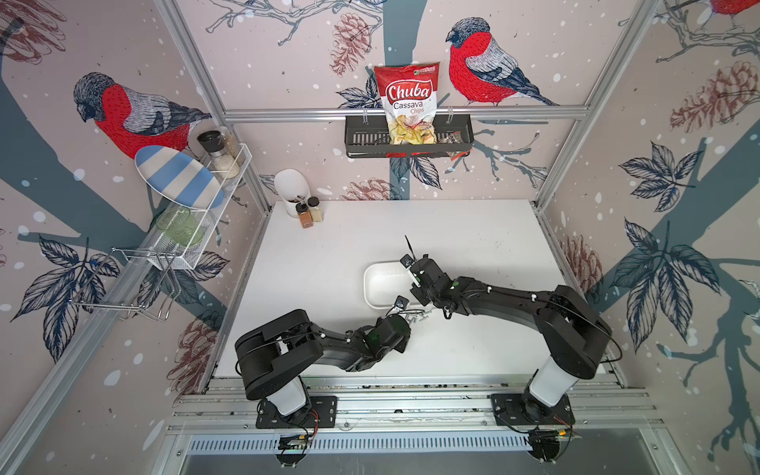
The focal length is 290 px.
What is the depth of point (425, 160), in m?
1.148
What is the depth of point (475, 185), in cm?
122.9
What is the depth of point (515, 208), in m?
1.229
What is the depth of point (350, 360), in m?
0.603
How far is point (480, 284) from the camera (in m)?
0.629
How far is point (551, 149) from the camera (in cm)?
111.0
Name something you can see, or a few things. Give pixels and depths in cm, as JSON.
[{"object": "yellow spice bottle", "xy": [314, 208], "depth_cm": 112.1}, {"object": "white utensil holder cup", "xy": [291, 185], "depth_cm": 112.9}, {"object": "brown spice bottle", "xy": [306, 220], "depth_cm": 112.9}]
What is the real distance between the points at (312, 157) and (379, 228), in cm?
38.2
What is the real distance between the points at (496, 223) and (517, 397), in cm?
63.6
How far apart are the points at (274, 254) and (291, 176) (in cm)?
31.0
